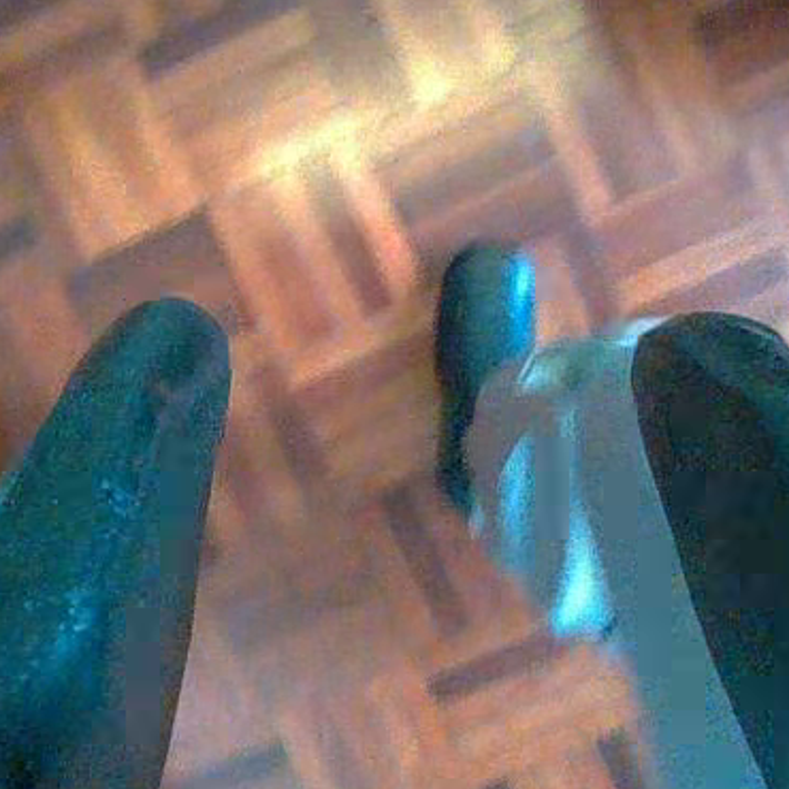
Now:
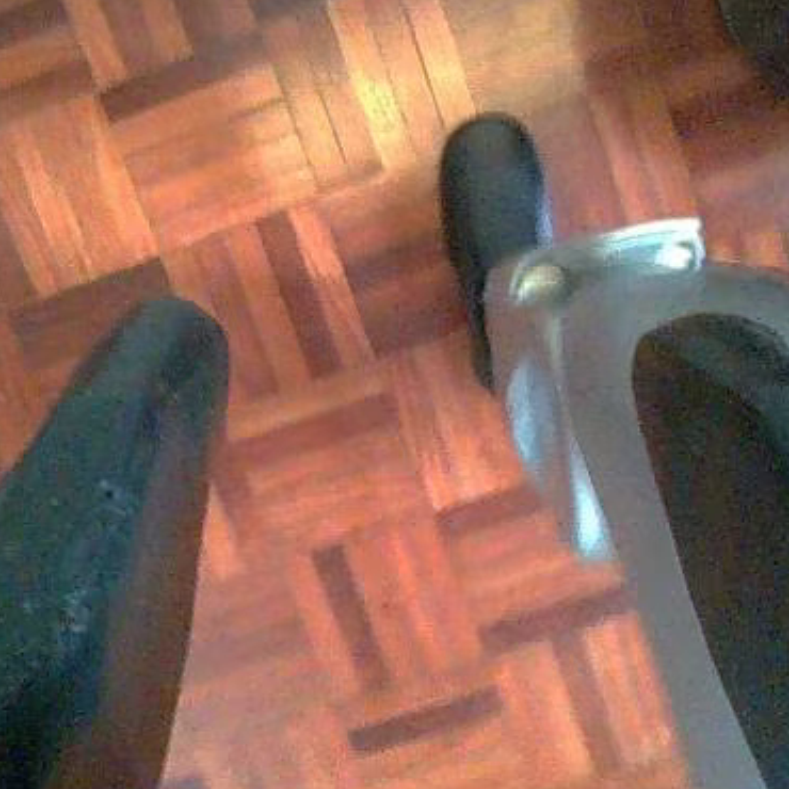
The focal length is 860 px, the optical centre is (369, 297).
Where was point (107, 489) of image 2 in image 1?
on the gripper
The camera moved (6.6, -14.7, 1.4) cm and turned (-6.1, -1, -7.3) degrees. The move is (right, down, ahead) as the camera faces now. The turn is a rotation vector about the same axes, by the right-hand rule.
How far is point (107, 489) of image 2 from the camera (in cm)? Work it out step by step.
In image 1: it moves with the camera, so can't triangulate
Depth by eye ≈ 6.4 cm
